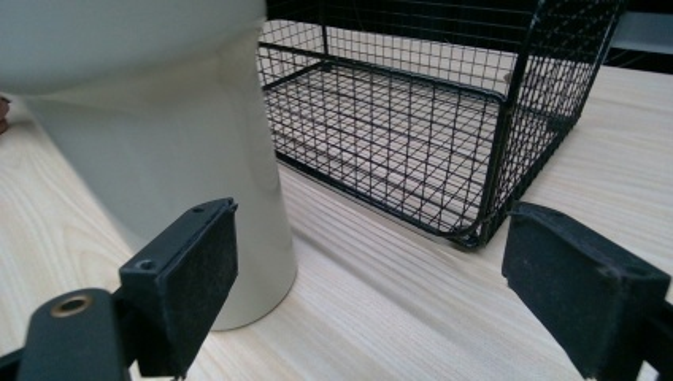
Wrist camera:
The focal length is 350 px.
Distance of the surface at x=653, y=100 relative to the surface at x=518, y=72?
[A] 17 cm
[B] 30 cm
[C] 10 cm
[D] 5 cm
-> [B]
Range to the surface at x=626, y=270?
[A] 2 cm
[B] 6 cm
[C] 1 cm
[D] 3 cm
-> [B]
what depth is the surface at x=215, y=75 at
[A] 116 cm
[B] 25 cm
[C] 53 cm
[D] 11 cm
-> [D]
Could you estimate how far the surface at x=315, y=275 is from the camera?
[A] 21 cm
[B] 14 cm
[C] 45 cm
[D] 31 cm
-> [A]
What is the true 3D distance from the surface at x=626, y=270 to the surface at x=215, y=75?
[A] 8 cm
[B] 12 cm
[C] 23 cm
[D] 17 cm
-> [B]
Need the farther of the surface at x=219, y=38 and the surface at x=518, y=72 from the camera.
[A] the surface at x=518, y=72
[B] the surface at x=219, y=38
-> [A]
